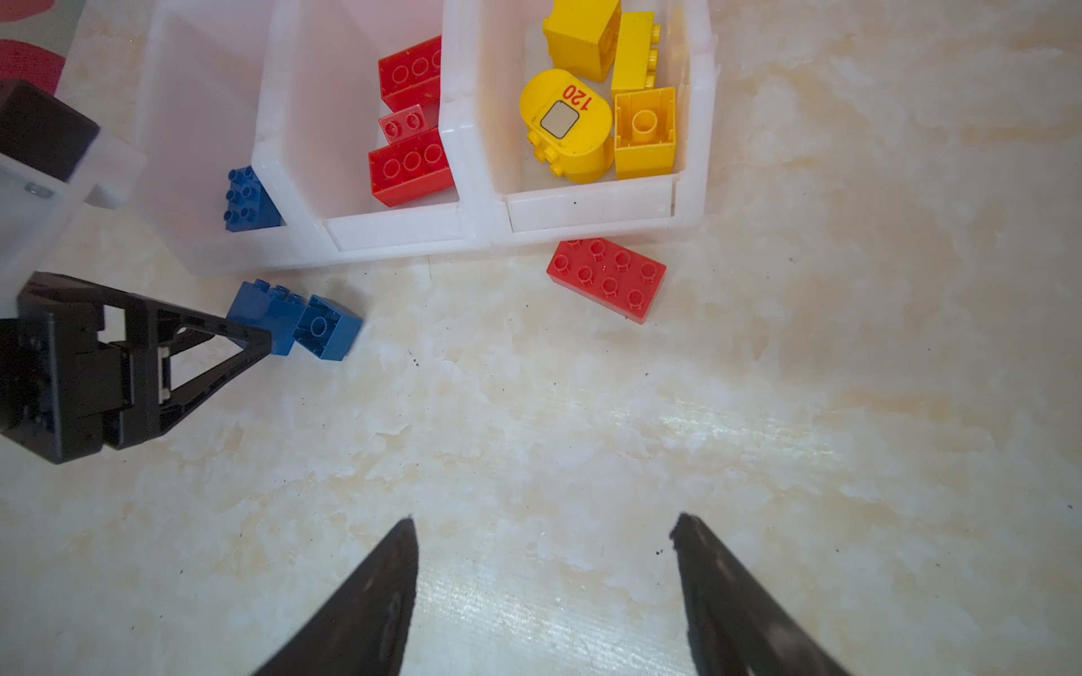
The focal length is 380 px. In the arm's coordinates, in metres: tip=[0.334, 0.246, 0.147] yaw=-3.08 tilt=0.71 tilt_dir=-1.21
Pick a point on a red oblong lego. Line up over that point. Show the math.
Red oblong lego: pixel (606, 280)
Going straight down, the gripper lands at: (599, 473)
Gap right in the image ~ 0.008 m
Gap up in the image ~ 0.101 m
Image right, in the arm's axes = (cos(yaw), sin(yaw)) = (cos(-3.08), sin(-3.08)) = (-0.998, -0.062)
Image up, in the arm's axes = (-sin(yaw), cos(yaw)) = (0.062, -0.998)
Move = gap right * image right + gap up * image up = 0.008 * (-0.998, -0.062) + 0.101 * (0.062, -0.998) = (-0.002, -0.101) m
Target = tip + move = (0.334, 0.246) + (-0.002, -0.101) = (0.332, 0.145) m
Length of the move = sqrt((-0.002)**2 + (-0.101)**2) = 0.101 m
Lined up before the move (within 0.02 m)? 0.101 >= 0.02, so no
